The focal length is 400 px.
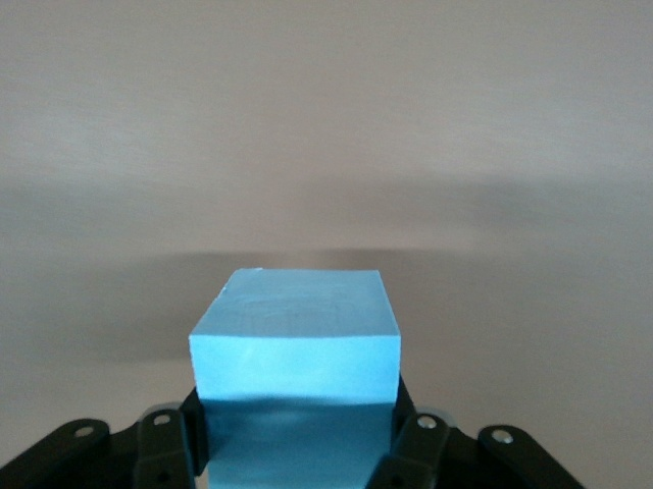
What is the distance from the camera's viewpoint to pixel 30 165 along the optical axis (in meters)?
0.23

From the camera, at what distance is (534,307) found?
268 mm

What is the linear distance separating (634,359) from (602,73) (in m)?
0.20

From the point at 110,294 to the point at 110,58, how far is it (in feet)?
0.46

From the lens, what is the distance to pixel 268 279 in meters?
0.15

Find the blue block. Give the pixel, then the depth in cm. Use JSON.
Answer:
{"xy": [293, 340], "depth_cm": 10.6}

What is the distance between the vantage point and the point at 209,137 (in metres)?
0.23

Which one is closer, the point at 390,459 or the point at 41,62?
the point at 390,459

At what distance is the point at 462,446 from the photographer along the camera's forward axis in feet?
0.36

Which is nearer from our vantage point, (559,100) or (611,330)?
(559,100)

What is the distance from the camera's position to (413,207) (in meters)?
0.25

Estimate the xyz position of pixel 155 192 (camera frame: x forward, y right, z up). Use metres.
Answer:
(0.237, -0.105, 0.034)

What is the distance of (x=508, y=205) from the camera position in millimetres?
254

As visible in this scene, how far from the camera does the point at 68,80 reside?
0.22m

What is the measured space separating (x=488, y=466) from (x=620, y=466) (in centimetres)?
28.4

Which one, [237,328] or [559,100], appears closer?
[237,328]

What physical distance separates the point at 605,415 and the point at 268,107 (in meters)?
0.32

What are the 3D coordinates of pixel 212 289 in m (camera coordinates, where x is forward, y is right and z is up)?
(0.250, -0.074, -0.026)
